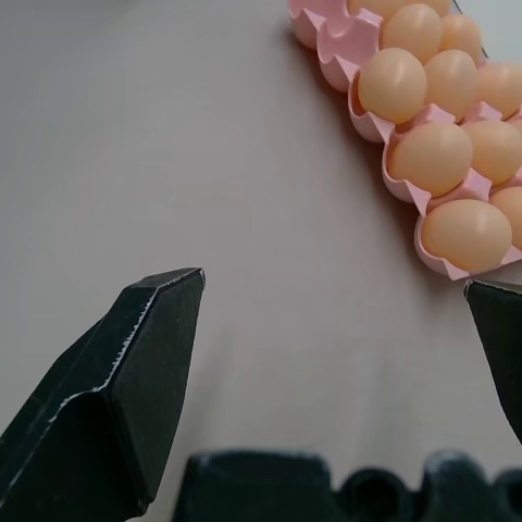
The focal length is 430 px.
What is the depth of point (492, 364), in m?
0.094
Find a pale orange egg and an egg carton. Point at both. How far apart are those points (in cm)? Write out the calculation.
Pale orange egg: pixel (433, 157), depth ~ 22.6 cm
Egg carton: pixel (343, 38), depth ~ 27.5 cm
Offset across the image ~ 9.9 cm
Depth offset = 27.5 - 22.6 = 4.9 cm
Distance = sqrt(offset across the image**2 + depth offset**2) = sqrt(9.9**2 + 4.9**2) = 11.0 cm
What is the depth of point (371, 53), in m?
0.274
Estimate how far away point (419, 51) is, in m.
0.271
